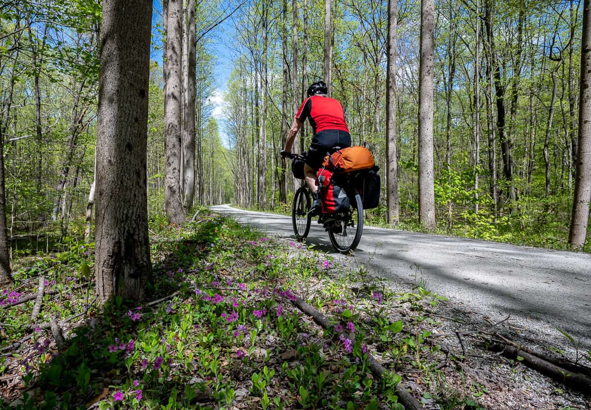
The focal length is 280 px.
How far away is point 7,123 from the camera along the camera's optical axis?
11484mm

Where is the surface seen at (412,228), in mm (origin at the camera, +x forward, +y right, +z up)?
(8172, 3448, -701)

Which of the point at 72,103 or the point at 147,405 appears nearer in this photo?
the point at 147,405

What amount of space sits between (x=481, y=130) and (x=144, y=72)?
22.6 m

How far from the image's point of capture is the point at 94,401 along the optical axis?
1.59 m

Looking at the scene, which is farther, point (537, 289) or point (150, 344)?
point (537, 289)

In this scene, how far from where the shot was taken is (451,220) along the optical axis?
11.1 m

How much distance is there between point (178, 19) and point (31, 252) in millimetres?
8332

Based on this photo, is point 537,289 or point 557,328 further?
point 537,289

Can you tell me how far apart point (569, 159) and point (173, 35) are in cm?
2391

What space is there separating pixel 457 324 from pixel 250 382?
1.55 meters

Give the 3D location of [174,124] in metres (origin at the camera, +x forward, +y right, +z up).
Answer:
(7.86, -3.43, 2.27)

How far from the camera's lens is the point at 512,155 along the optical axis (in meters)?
18.2

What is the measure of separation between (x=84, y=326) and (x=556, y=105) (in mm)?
28049

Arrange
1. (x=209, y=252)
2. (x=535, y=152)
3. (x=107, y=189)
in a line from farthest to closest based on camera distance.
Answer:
(x=535, y=152) > (x=209, y=252) > (x=107, y=189)

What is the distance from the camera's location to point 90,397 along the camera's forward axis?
1626mm

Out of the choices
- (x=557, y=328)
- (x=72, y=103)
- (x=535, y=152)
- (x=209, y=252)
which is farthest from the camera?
(x=535, y=152)

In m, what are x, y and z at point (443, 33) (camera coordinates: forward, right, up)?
(19.33, 10.24, 11.92)

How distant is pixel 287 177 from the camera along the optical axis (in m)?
28.7

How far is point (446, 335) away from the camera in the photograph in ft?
6.35

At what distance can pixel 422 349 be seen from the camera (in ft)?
5.94

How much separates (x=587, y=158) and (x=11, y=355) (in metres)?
9.98

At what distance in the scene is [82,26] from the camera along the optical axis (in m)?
8.05
